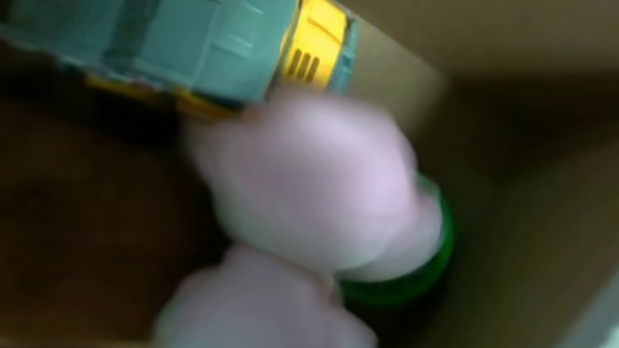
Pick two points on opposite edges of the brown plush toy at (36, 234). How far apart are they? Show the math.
Physical span ~ 6.5 cm
Edges: (2, 346), (70, 125)
Apparent span = sqrt((70 - 2)**2 + (346 - 125)**2) = 231 px
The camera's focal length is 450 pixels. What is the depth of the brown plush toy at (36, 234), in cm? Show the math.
Depth = focal length * physical span / apparent span = 450 * 6.5 / 231 = 12.7 cm
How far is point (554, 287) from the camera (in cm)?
10.7
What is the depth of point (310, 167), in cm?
10.9
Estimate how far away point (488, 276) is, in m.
0.14
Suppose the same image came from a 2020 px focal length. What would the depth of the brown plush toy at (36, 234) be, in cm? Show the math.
Depth = focal length * physical span / apparent span = 2020 * 6.5 / 231 = 56.8 cm
